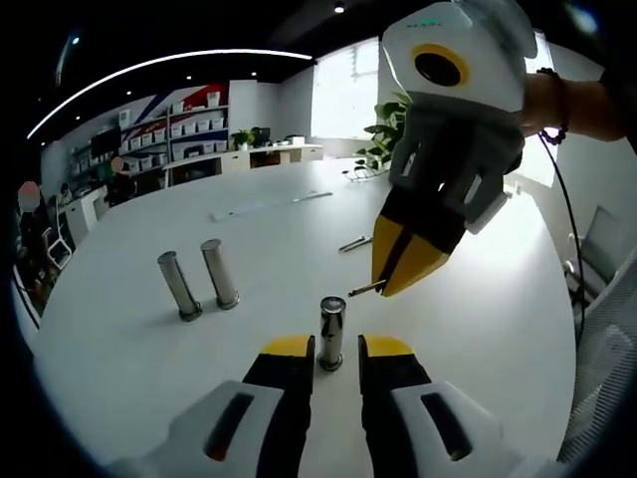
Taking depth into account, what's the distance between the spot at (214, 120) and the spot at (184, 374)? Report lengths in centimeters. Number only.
548.1
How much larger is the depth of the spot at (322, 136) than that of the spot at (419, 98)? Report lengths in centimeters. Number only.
377.4
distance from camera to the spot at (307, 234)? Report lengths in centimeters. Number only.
32.1
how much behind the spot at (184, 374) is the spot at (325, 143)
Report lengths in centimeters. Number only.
373.7
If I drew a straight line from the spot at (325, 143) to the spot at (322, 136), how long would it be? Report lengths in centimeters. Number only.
19.5
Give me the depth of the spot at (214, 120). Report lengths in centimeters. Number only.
384.5
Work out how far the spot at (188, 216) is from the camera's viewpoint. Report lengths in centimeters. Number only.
38.5
